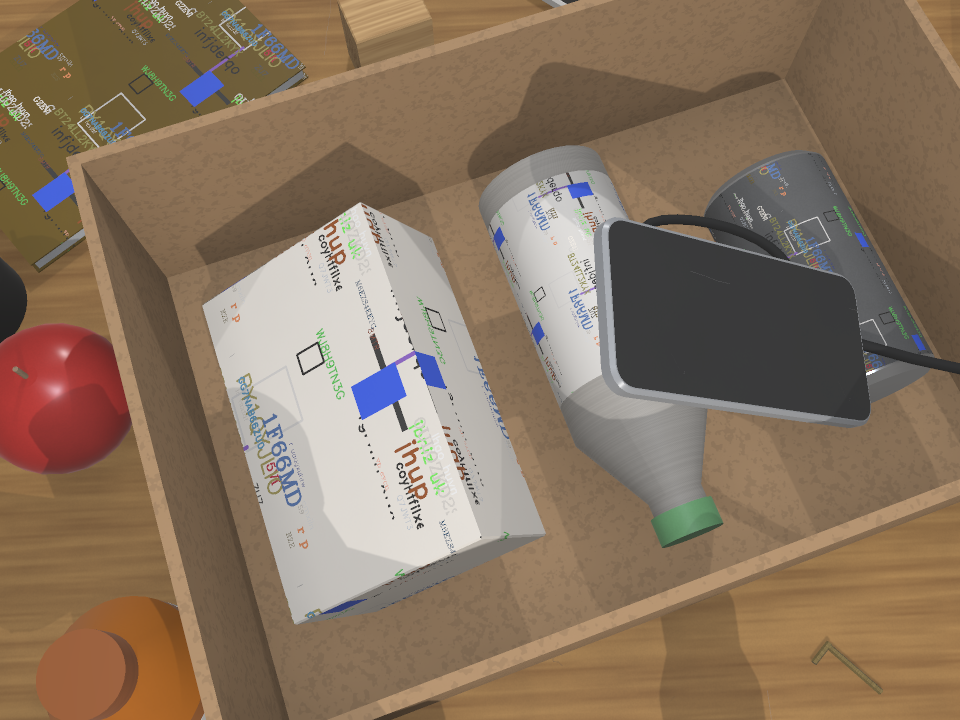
(1) Which object has the greater depth, the bottle seen at (121, 665) or the phone seen at (726, 328)?
Solution: the phone
(2) Give me the depth of the box seen at (366, 419).
Solution: 40.4 cm
(3) Could you work out the distance between the box seen at (366, 419) and the phone seen at (726, 328)?
Solution: 15.2 cm
(4) Estimate how far from the lens the hex key seen at (847, 663) is.
Solution: 45.2 cm
(5) Which of these two is further from the camera: pixel (821, 366), pixel (580, 98)?
Solution: pixel (580, 98)
(6) Which has the larger distance to the camera, pixel (368, 611) or pixel (775, 47)?
Solution: pixel (775, 47)
